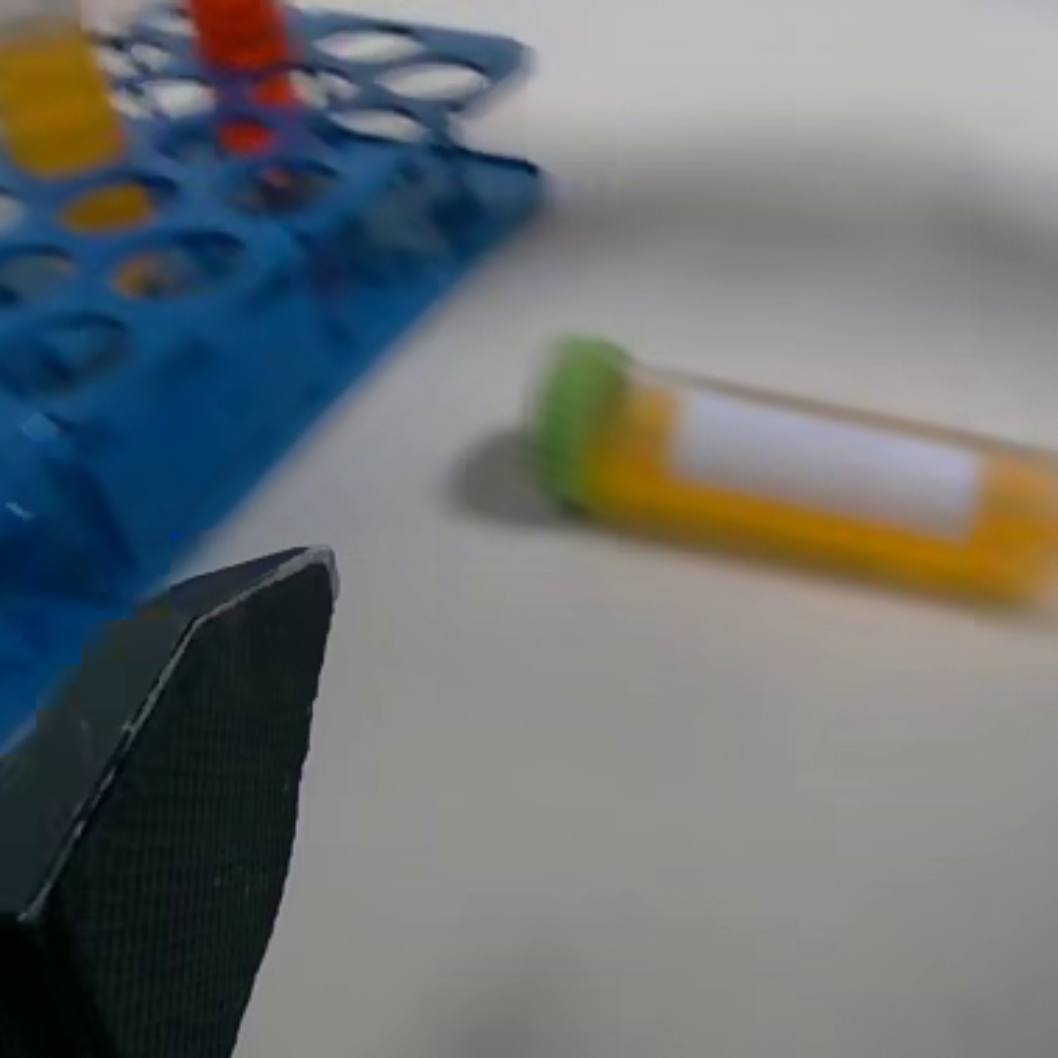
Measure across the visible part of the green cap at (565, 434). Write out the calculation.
True span ~ 3.2 cm
Edge pixels: (547, 490), (598, 339)
Span in pixels = sqrt((598 - 547)**2 + (490 - 339)**2) = 159 px
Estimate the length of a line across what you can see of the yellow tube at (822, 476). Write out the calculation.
True span ~ 3.1 cm
Edge pixels: (801, 561), (839, 409)
Span in pixels = sqrt((839 - 801)**2 + (561 - 409)**2) = 157 px
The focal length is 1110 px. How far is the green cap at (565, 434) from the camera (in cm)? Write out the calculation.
Distance from the camera = focal length * true span / span in pixels = 1110 * 3.2 / 159 = 22.3 cm
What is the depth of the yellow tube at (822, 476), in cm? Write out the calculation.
Distance from the camera = focal length * true span / span in pixels = 1110 * 3.1 / 157 = 21.9 cm
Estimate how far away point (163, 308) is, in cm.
21.7
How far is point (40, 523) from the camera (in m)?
0.19
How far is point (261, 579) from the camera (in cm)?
8.6
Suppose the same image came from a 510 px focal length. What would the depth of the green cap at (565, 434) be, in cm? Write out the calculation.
Distance from the camera = focal length * true span / span in pixels = 510 * 3.2 / 159 = 10.3 cm
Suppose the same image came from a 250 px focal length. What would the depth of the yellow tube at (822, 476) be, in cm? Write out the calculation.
Distance from the camera = focal length * true span / span in pixels = 250 * 3.1 / 157 = 4.9 cm
